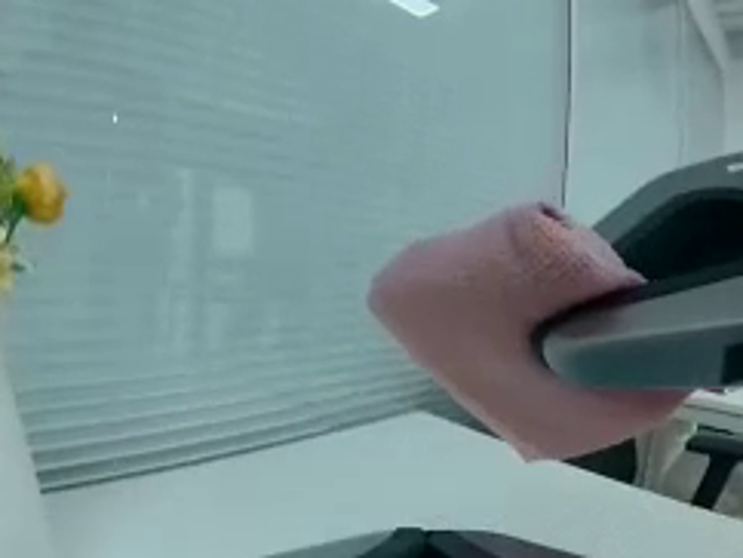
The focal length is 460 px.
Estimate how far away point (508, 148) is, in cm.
89.2
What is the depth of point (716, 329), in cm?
11.5
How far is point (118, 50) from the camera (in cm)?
40.4
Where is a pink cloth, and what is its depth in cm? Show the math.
Pixel: (465, 298)
Edge pixels: (465, 404), (616, 253)
Span in the image = sqrt((616 - 465)**2 + (404 - 253)**2) = 214 px
Real span ~ 7.0 cm
Distance from the camera = focal length * real span / span in the image = 460 * 7.0 / 214 = 15.0 cm
